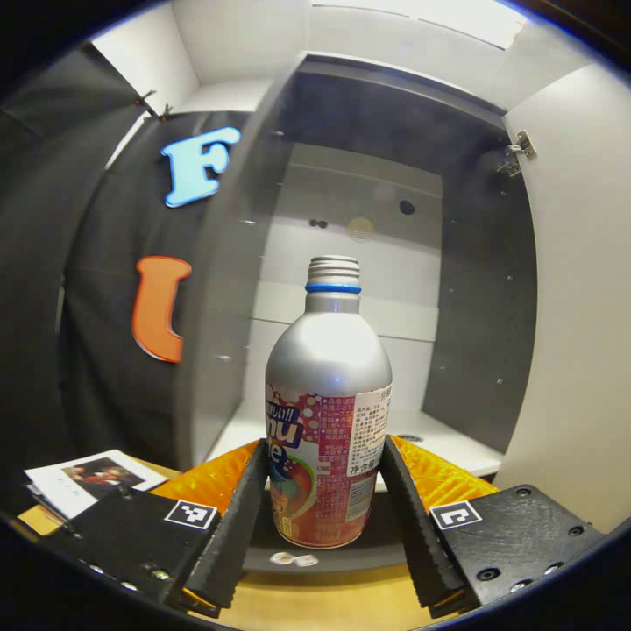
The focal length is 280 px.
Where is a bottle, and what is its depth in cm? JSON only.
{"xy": [329, 362], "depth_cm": 10.3}
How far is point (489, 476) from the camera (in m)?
0.251
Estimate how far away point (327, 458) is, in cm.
10.1
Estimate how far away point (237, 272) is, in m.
0.316
